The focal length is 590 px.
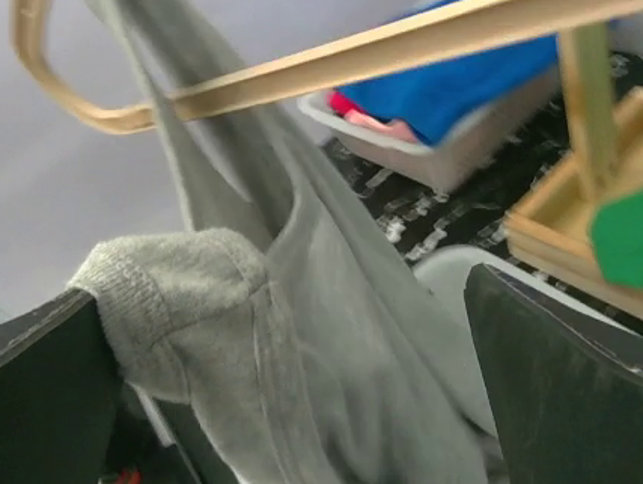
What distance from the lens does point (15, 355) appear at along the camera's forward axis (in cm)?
9.0

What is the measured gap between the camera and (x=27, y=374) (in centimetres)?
9.3

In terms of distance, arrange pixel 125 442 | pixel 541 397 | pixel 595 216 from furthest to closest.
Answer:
pixel 125 442, pixel 595 216, pixel 541 397

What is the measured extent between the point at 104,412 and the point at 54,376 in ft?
0.096

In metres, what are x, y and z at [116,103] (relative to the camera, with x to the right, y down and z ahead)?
(-0.274, -0.185, 0.769)

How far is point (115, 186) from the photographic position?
32.12 inches

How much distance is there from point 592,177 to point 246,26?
501 mm

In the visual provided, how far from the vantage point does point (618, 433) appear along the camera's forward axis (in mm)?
81

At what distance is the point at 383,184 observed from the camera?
778 mm

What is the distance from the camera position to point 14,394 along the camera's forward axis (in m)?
0.089

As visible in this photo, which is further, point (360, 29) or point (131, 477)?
point (360, 29)

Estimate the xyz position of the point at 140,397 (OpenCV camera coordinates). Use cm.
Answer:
(-20.3, 17.3, 66.6)

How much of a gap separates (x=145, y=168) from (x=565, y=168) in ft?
1.801

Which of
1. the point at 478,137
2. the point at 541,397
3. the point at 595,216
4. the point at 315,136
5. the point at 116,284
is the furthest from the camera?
the point at 315,136

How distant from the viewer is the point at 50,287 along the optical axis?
0.831 m

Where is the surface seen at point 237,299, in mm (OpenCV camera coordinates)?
(-21, 14, 144)

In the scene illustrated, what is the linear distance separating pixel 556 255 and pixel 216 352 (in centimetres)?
48.3

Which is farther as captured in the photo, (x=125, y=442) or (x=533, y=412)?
(x=125, y=442)

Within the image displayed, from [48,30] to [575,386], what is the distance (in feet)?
2.478

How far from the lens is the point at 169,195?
2.843ft

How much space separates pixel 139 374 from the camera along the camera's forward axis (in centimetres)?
13.6

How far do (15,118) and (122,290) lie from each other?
0.689 meters

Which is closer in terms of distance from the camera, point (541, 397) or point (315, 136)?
point (541, 397)
